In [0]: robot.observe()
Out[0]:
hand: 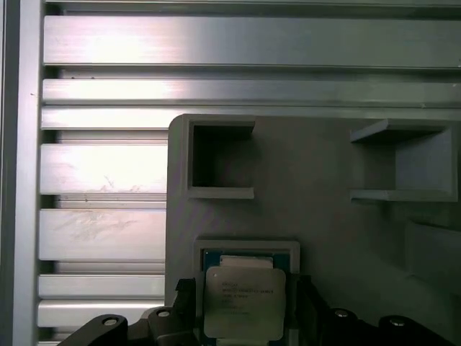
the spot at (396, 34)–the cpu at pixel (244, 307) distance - 18.7cm
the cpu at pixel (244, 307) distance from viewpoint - 14.9cm
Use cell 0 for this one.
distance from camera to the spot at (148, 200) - 17.4cm
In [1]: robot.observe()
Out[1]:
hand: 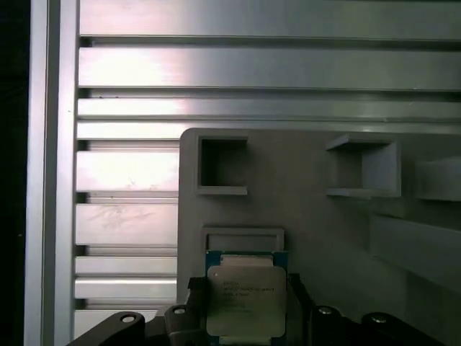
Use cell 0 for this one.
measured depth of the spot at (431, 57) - 17.8cm
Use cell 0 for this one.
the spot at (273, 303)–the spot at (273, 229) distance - 4.0cm
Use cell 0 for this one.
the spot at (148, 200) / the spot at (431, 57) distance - 19.8cm
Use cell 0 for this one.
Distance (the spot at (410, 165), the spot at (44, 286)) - 22.3cm
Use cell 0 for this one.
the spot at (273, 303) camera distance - 15.0cm
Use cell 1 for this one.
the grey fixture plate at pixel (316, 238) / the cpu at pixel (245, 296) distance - 8.2cm
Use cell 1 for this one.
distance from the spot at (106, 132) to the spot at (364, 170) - 19.4cm
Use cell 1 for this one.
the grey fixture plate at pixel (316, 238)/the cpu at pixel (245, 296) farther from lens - the grey fixture plate
